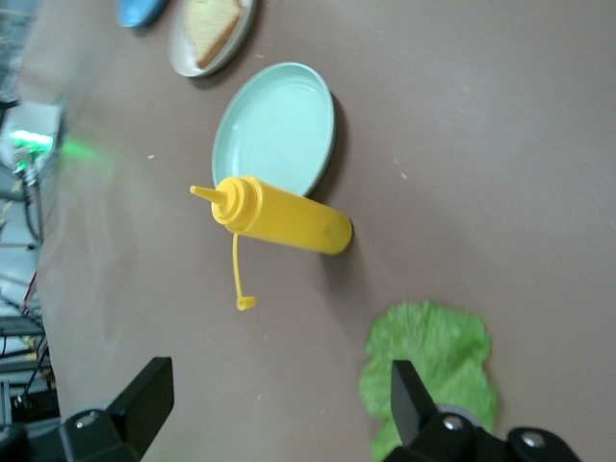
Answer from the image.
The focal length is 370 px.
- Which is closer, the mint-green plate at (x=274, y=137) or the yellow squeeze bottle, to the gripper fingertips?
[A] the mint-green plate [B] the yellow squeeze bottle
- B
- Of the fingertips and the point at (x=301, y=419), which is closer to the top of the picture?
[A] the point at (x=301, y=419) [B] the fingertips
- B
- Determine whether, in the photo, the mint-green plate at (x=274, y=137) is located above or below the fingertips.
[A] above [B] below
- A
